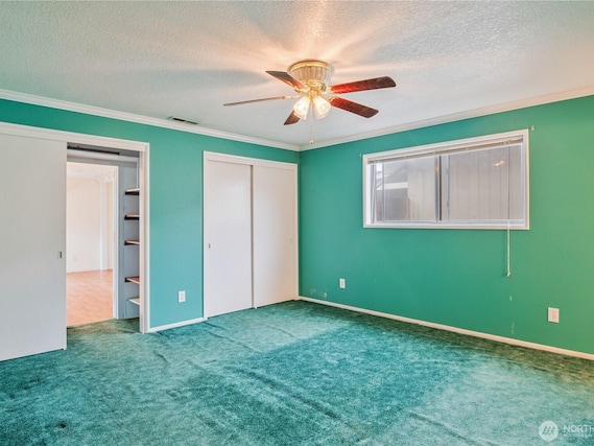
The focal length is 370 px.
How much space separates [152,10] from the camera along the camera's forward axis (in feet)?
6.37

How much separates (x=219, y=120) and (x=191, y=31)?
1.93 metres

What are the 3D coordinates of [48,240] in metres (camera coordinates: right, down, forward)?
(-2.27, 0.16, 3.40)

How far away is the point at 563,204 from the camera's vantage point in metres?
3.20

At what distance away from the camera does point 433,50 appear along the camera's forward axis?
2.38 m

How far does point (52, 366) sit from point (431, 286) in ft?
12.0

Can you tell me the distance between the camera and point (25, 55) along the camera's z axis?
2468mm

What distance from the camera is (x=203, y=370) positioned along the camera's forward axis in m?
2.93

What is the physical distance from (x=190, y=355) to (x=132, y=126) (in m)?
2.40

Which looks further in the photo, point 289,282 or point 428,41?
point 289,282

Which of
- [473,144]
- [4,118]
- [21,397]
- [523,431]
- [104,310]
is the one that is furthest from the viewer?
[104,310]

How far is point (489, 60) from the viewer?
2526 mm

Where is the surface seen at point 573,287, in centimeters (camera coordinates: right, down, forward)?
(239, 56, 316)

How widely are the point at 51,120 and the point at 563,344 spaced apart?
16.4 feet

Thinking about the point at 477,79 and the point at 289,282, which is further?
the point at 289,282

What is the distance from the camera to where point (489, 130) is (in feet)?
11.9

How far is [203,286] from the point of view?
4453mm

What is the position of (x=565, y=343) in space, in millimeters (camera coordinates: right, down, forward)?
(2344, 1048, 3199)

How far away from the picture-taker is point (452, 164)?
13.1 ft

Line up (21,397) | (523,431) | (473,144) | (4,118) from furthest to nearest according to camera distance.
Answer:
(473,144) → (4,118) → (21,397) → (523,431)

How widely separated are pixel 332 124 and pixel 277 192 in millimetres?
1462

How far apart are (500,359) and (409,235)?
1605 mm

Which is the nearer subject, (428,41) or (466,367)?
(428,41)
